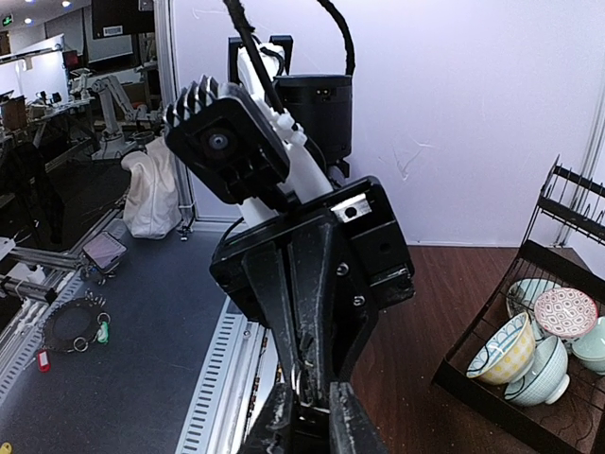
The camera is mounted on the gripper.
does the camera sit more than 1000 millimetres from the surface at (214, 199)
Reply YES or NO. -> NO
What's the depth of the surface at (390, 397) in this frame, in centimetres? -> I'd estimate 38.9 centimetres.
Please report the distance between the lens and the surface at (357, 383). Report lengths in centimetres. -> It's 41.2 centimetres away.
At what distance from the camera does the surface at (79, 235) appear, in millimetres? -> About 1871 millimetres.
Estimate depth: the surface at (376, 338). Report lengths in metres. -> That's 0.482 metres.
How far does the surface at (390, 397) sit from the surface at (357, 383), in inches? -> They're about 2.0 inches apart.
